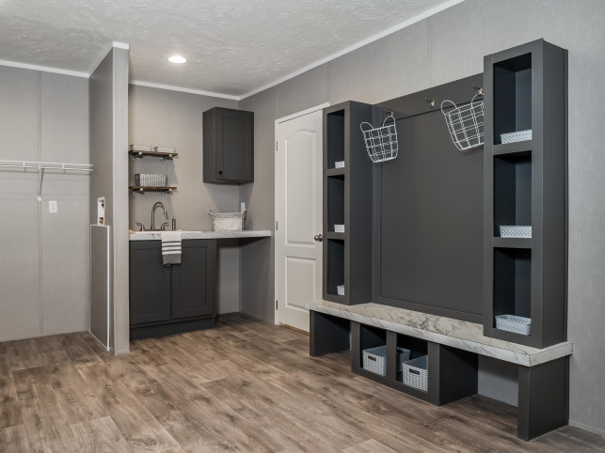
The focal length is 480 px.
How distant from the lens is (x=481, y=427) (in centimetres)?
263

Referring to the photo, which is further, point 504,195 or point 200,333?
point 200,333

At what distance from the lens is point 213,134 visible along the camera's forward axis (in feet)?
17.2

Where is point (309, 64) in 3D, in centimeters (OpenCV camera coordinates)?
(6, -155, 458)

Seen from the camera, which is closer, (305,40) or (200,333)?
(305,40)

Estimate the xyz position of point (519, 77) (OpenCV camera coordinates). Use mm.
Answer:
(1249, -859, 2830)

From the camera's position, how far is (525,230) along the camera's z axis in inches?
104

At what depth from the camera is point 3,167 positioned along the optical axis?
4284mm

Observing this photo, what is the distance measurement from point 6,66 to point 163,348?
2.99m

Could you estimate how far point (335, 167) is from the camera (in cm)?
380

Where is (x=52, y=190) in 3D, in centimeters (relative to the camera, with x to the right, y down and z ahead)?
(-244, -35, 453)

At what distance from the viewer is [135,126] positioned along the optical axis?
5009 mm

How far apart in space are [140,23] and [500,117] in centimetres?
261

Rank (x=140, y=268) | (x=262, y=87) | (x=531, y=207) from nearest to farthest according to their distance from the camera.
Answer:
(x=531, y=207) → (x=140, y=268) → (x=262, y=87)

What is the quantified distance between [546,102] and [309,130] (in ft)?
7.84

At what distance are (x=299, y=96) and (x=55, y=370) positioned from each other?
10.7 ft

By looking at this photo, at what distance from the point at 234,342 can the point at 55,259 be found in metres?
1.95

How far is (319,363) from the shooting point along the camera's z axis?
12.3 ft

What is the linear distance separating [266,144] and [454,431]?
3568 mm

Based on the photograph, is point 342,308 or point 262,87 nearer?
point 342,308

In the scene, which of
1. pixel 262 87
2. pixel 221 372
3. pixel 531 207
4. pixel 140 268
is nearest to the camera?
pixel 531 207

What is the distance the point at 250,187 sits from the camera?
5564mm

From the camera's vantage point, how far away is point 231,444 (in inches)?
93.7
